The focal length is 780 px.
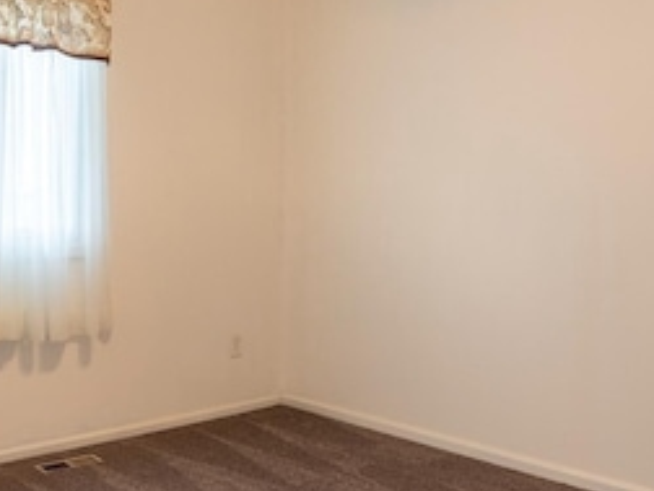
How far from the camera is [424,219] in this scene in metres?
3.83

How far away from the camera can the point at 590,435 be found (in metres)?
3.30

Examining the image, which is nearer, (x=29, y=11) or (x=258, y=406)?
(x=29, y=11)

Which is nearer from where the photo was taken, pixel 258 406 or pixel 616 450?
pixel 616 450

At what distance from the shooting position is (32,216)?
133 inches

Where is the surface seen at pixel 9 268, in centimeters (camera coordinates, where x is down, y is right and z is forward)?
(10, -139, 329)

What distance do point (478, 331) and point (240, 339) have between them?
1.38 m

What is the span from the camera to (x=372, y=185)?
4.06m

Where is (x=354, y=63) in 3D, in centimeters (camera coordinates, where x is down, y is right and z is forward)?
(-97, 13, 412)

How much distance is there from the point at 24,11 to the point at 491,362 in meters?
2.58

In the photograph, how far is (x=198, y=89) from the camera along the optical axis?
13.4ft

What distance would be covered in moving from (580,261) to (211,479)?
1.76m

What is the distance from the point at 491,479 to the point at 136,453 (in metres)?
1.57

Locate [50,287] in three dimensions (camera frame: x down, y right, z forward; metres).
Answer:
(0.18, -1.26, 3.45)

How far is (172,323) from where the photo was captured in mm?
4045

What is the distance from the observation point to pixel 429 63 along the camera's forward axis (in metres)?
3.78

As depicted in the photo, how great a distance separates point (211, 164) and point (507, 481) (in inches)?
83.6

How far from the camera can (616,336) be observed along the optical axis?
10.5 ft

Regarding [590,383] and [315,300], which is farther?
[315,300]

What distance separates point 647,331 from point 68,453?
2.52m

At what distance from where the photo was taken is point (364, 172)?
4.09 meters
